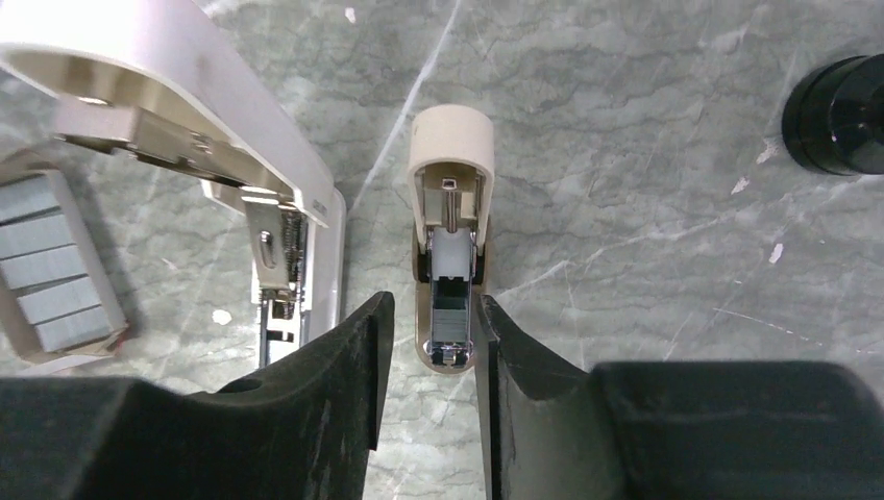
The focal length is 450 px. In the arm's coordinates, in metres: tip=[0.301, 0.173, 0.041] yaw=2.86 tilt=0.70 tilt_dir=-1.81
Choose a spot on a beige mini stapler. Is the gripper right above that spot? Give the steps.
Beige mini stapler: at (451, 259)
Going straight down, the gripper lands at: (436, 291)
Error right in the image ≈ 0.006 m
Error up in the image ≈ 0.012 m
Image right, in the arm's axes = (cos(yaw), sin(yaw)) = (cos(2.86), sin(2.86)) = (-0.961, 0.278)
Image up, in the arm's axes = (-sin(yaw), cos(yaw)) = (-0.278, -0.961)
Move = error right × image right + error up × image up = 0.006 × (-0.961, 0.278) + 0.012 × (-0.278, -0.961) = (-0.009, -0.010) m
Target = tip + move = (0.301, 0.173) + (-0.009, -0.010) = (0.292, 0.163) m
Distance to move = √((-0.009)² + (-0.010)²) = 0.013 m
Lined up (within 0.02 m)? 0.013 < 0.02, so yes
